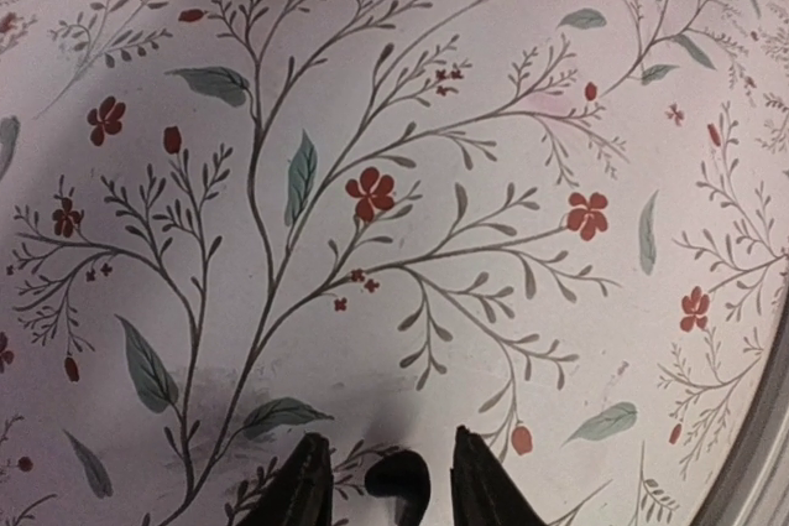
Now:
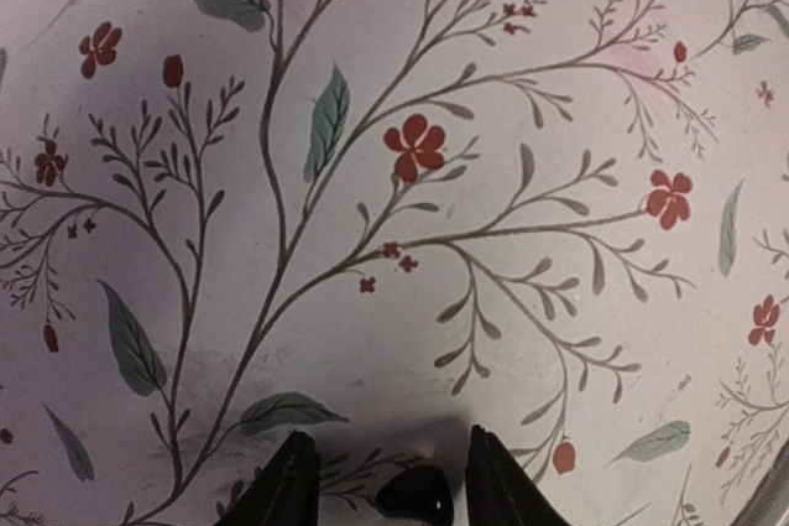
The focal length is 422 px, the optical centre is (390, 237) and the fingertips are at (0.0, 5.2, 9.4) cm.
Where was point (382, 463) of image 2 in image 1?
[365, 454]
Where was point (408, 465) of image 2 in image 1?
[386, 454]
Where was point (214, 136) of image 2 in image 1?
[210, 193]
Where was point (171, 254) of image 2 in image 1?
[179, 290]
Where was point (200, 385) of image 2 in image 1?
[208, 398]
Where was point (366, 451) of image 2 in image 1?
[351, 443]
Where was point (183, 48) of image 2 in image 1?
[179, 121]
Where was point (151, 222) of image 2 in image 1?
[161, 264]
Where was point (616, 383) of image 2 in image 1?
[558, 372]
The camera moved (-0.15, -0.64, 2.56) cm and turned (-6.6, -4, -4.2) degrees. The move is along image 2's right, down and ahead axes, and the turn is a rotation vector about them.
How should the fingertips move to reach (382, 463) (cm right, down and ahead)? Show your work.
In image 1: (365, 454)
Lens distortion: large, but it mostly cancels out here
Without the rotation = (365, 454) rotated by (6.6, 4, 4.2) degrees = (382, 394)
Disparity in y = 394 − 463 = -69 px
Pixels from centre = 394 − 237 = 157 px
Depth = (focal length × move down − pixels from centre × move ahead) ÷ disparity = (422 × (-0.64) − 157 × 2.56) ÷ (-69) = (-270.08 − 401.92) ÷ (-69) = -672 ÷ (-69) = 9.7 cm
Right of the camera ≈ -0.2 cm
Down from the camera ≈ 5.8 cm
Offset = (right, down, depth) − fingertips = (-0.2, 5.8, 9.7) − (0.0, 5.2, 9.4) = (-0.2, 0.6, 0.3) cm
Would closing now pinch that exact spot? yes
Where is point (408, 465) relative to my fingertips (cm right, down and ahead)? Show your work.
In image 1: (386, 454)
Lens distortion: large, but it mostly cancels out here
Without the rotation = (386, 454) rotated by (6.6, 4, 4.2) degrees = (402, 396)
Disparity in y = 396 − 465 = -69 px
Pixels from centre = 396 − 237 = 159 px
Depth = (focal length × move down − pixels from centre × move ahead) ÷ disparity = (422 × (-0.64) − 159 × 2.56) ÷ (-69) = (-270.08 − 407.04) ÷ (-69) = -677.12 ÷ (-69) = 9.8 cm
Right of the camera ≈ 0.5 cm
Down from the camera ≈ 5.9 cm
Offset = (right, down, depth) − fingertips = (0.5, 5.9, 9.8) − (0.0, 5.2, 9.4) = (0.5, 0.7, 0.4) cm
Would closing now pinch that exact spot? yes
